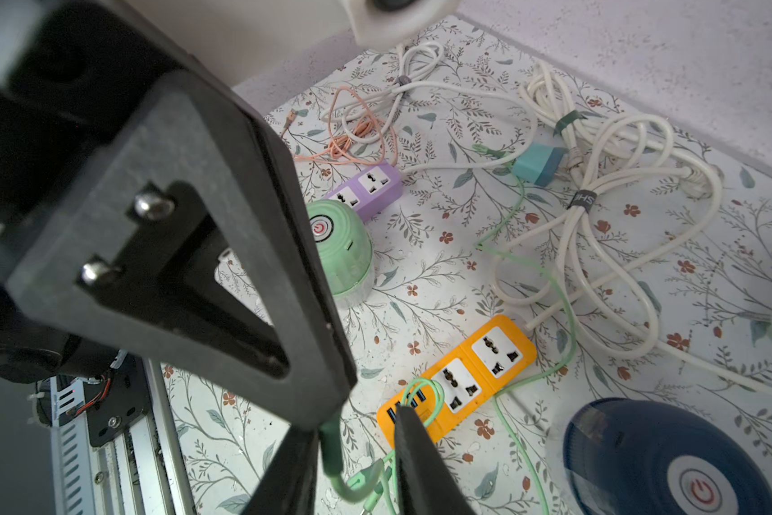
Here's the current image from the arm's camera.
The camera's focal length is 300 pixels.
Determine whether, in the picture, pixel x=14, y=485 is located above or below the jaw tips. Below
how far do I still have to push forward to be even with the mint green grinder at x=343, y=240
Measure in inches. 7.5in
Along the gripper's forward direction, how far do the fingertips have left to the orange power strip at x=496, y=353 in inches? 6.2in
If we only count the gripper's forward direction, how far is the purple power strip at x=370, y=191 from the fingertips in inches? 13.0in
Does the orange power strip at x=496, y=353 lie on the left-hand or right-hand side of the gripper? Right
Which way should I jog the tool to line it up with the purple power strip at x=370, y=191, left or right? Right
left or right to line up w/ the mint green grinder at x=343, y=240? Left
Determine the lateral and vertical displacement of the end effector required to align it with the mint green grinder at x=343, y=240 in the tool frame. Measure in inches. Left by 0.6in; down by 1.1in
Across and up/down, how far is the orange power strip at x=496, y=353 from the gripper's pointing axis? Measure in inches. Right by 5.2in; down by 4.7in
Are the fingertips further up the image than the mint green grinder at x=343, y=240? No
